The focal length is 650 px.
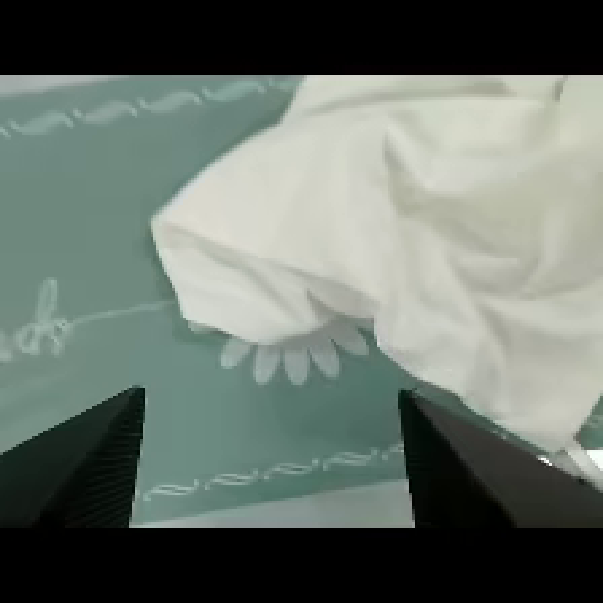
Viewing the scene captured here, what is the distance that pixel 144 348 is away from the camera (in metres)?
0.36

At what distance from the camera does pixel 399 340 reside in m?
0.36

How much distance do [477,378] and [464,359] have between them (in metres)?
0.01

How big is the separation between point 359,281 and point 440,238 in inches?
2.01

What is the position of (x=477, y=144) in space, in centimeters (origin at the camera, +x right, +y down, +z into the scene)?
(10.8, -9.2, 35.5)

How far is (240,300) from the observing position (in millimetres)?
354

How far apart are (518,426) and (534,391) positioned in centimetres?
2.2

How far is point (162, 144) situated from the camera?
0.35 m

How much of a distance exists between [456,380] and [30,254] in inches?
9.64

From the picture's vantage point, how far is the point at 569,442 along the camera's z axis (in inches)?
14.87

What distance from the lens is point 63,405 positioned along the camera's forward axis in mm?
368

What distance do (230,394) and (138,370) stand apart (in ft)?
0.17

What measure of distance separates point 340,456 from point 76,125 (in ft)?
0.77

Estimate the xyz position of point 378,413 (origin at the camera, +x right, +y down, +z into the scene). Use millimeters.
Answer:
(56, 58, 370)

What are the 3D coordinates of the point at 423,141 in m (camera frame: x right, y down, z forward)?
(0.078, -0.093, 0.354)

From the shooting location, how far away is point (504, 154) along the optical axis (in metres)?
0.35

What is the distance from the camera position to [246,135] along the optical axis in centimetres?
35.1

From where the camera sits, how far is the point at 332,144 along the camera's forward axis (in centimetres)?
35.3
